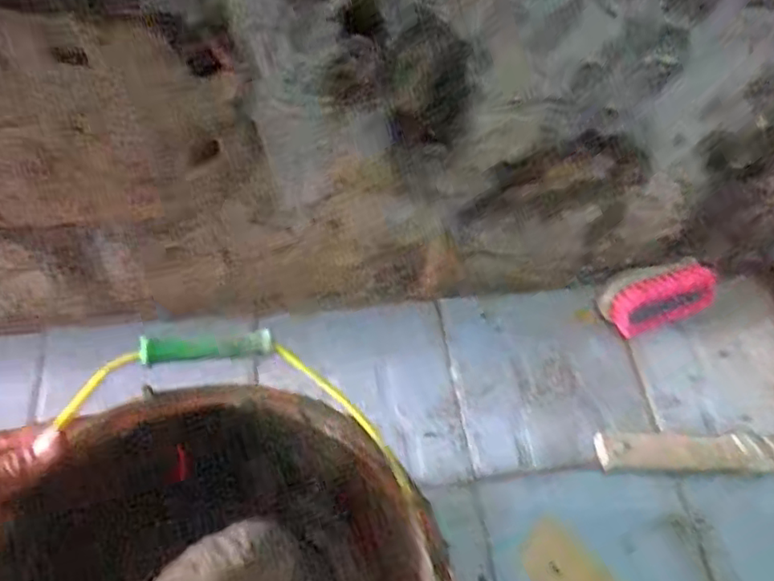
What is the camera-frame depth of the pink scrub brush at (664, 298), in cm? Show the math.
Edges: (601, 314), (715, 272)
True size parallel to the image plane ~ 13.3 cm
Size in pixels = sqrt((715 - 601)**2 + (314 - 272)**2) = 121 px
Focal length ~ 630 px
Distance = focal length * true size / size in pixels = 630 * 13.3 / 121 = 69.2 cm
